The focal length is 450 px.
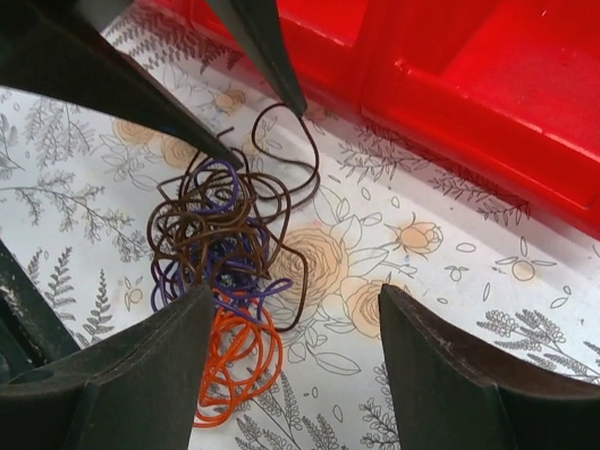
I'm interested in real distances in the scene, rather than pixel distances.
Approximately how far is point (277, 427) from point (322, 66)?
168 millimetres

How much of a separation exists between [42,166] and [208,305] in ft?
0.680

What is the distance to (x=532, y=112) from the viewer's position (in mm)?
220

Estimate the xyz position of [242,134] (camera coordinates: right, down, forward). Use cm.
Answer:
(-3.3, -5.2, 25.8)

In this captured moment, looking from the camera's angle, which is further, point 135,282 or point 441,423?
point 135,282

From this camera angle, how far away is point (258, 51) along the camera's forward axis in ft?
0.538

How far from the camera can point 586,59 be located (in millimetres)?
226

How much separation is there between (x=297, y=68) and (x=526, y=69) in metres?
0.118

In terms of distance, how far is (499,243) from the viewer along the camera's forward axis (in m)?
0.201

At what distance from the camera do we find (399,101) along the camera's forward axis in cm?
19.7

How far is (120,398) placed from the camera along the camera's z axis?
0.240ft

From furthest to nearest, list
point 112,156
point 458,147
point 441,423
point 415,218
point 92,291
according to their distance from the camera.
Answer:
point 112,156
point 92,291
point 415,218
point 458,147
point 441,423

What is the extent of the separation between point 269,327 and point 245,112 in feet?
0.423

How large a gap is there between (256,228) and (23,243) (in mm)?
150

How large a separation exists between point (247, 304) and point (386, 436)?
0.083m

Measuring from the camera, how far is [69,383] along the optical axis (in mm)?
69

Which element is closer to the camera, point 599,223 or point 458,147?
point 599,223

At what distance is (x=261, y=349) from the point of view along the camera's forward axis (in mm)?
198

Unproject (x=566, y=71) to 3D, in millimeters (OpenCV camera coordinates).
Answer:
(134, -77, 225)

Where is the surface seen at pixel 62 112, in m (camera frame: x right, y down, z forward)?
(-0.159, -0.075, 0.299)

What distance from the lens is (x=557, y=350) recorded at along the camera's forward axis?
0.584ft

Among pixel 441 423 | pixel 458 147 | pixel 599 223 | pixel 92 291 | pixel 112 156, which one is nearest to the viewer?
pixel 441 423

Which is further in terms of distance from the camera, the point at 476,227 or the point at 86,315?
the point at 86,315
